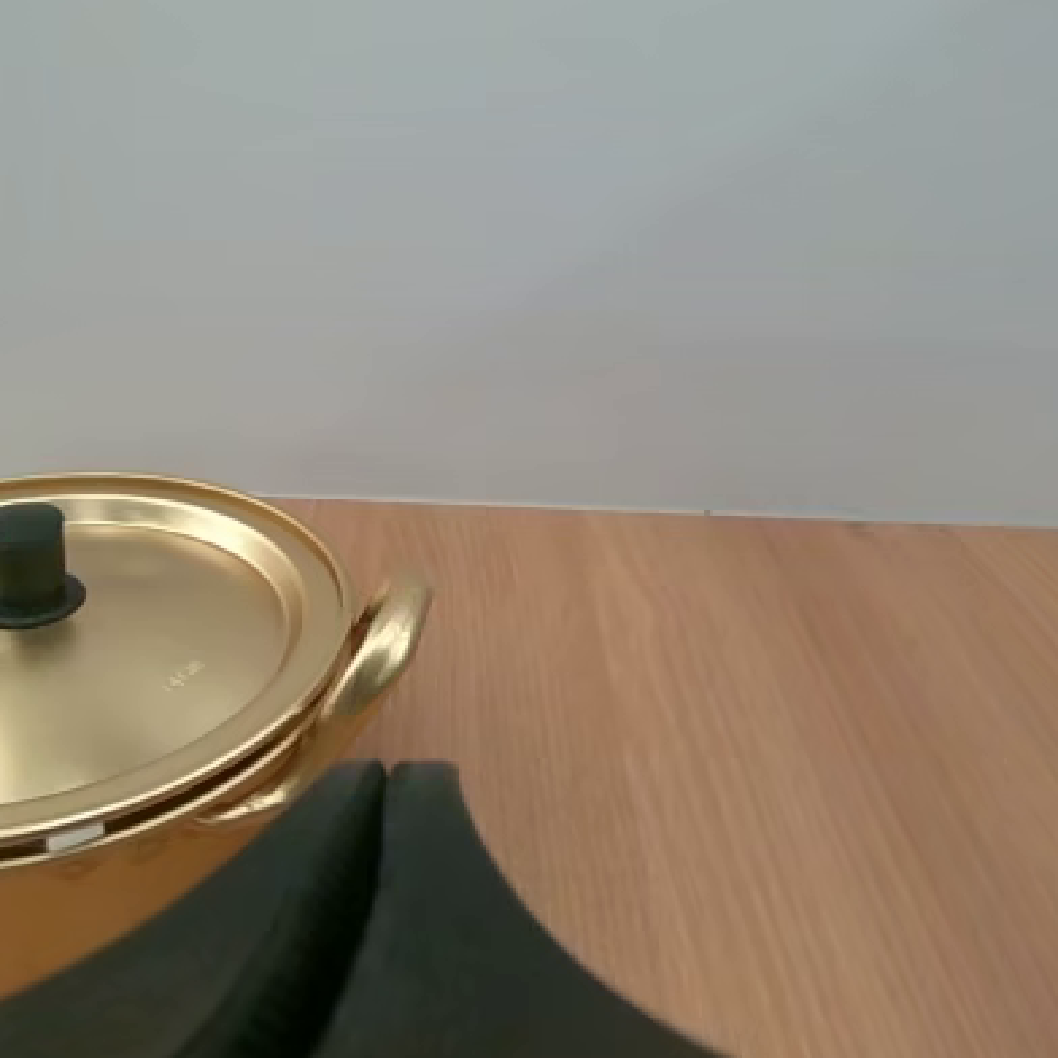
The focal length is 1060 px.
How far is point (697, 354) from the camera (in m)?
0.473
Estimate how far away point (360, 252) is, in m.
0.446
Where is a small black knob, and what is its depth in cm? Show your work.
Location: (22, 562)
Endpoints: (22, 502), (31, 626)
Size in pixels = sqrt((31 - 22)**2 + (626 - 502)**2) = 124 px
Physical size ~ 3.2 cm
Distance = focal length * physical size / size in pixels = 1060 * 3.2 / 124 = 27.4 cm
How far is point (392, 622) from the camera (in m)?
0.247
